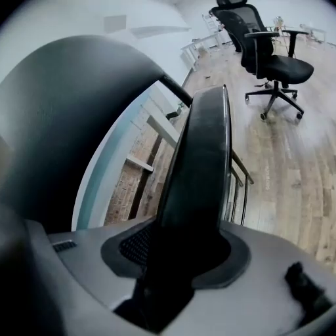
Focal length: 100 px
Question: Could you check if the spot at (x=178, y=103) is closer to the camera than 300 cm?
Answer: Yes.

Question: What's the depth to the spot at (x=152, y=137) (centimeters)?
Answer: Approximately 153.4 cm.

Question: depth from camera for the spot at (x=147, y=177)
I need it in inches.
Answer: The spot at (x=147, y=177) sits about 58.0 in away.

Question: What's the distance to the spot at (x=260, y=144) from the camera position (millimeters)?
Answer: Roughly 621 mm from the viewpoint.

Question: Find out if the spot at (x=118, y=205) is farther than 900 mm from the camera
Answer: Yes.

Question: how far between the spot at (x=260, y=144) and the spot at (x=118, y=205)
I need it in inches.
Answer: My estimate is 66.8 in.

